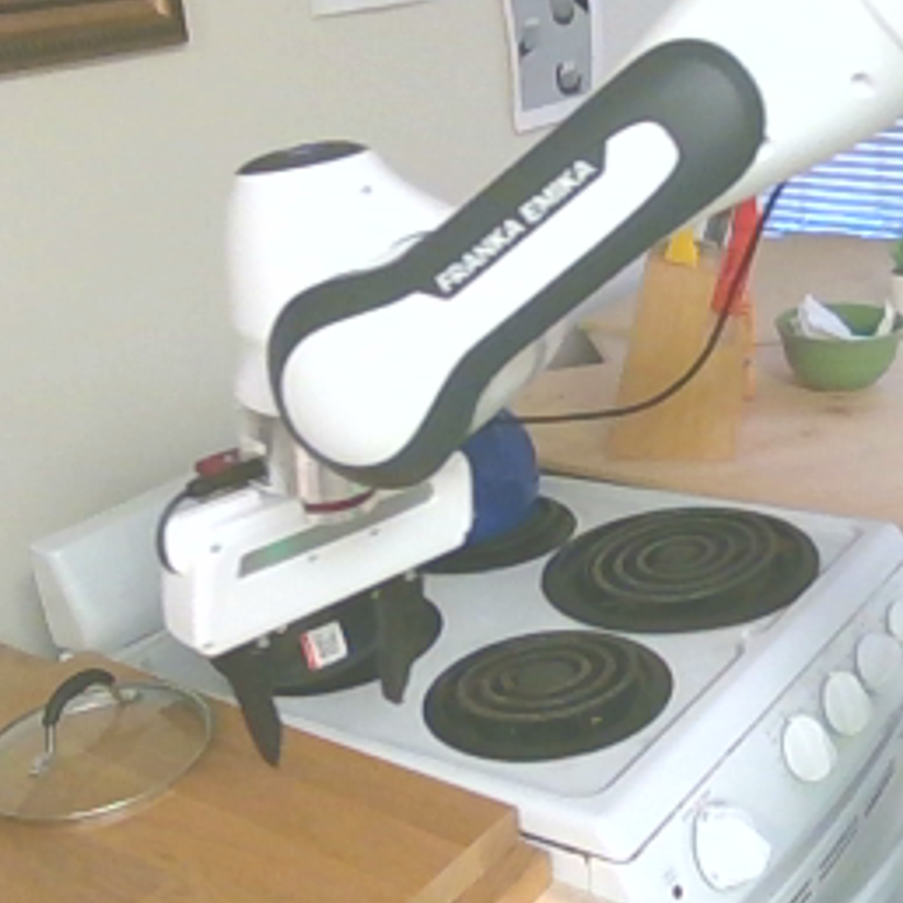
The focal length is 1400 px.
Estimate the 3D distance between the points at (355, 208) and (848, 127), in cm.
24.9
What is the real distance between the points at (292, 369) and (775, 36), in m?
0.25
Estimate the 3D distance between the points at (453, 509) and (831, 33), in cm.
39.3
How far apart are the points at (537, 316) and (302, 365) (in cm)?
10.8
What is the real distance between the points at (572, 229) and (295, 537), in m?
0.28
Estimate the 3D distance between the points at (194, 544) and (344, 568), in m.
0.10
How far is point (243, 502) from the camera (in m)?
0.75
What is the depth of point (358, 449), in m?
0.62
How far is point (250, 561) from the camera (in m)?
0.76
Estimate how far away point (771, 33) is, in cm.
55.1
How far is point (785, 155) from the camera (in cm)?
57.0
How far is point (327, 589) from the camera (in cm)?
80.2
